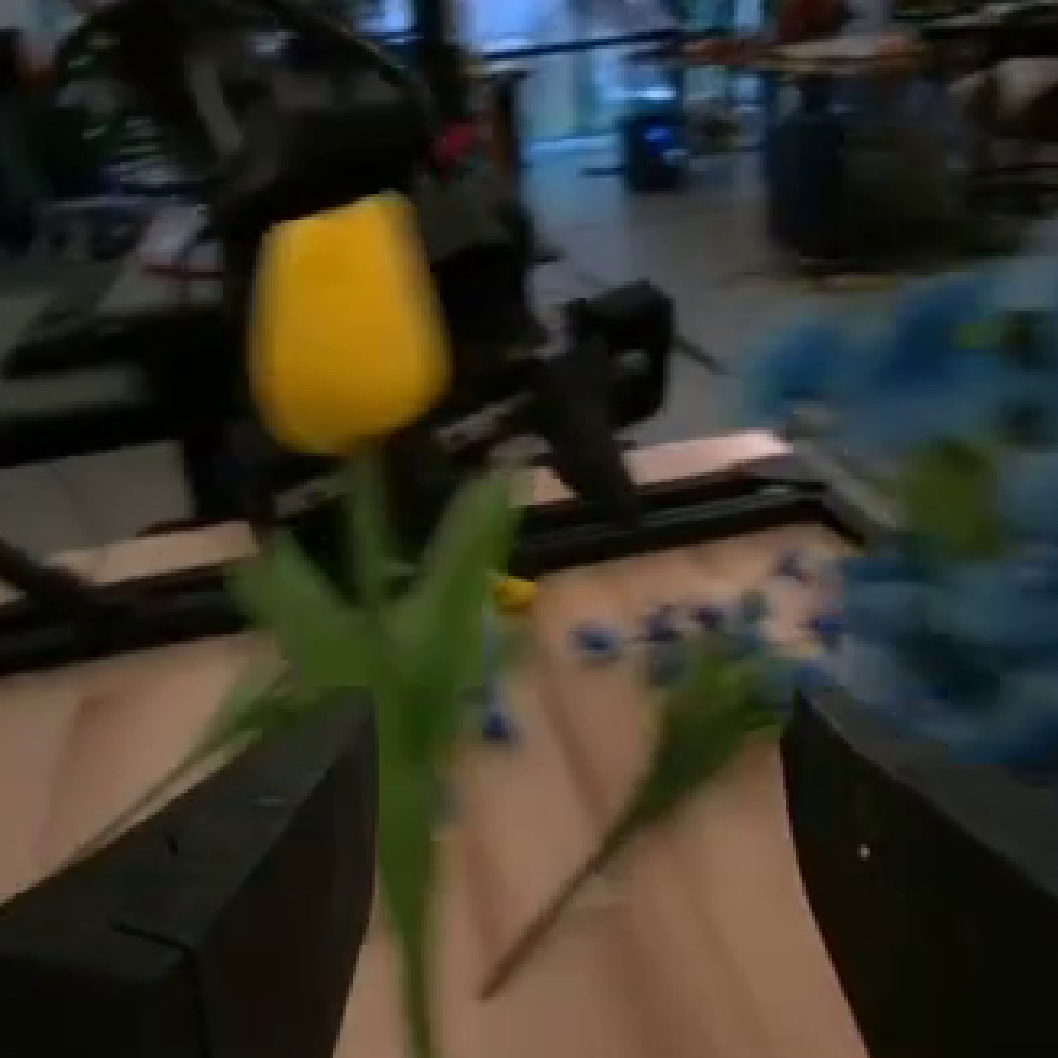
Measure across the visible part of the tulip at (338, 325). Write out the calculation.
Real size ≈ 4.7 cm
Edge pixels: (311, 217), (368, 440)
Apparent size = √((368 − 311)² + (440 − 217)²) = 230 px
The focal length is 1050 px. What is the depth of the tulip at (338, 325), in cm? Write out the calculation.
Distance from the camera = focal length × real size ÷ apparent size = 1050 × 4.7 ÷ 230 = 21.5 cm
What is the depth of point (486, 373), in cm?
40.0
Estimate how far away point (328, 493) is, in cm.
39.4
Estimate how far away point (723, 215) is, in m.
5.12
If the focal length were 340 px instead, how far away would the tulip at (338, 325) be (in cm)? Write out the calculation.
Distance from the camera = focal length × real size ÷ apparent size = 340 × 4.7 ÷ 230 = 6.9 cm
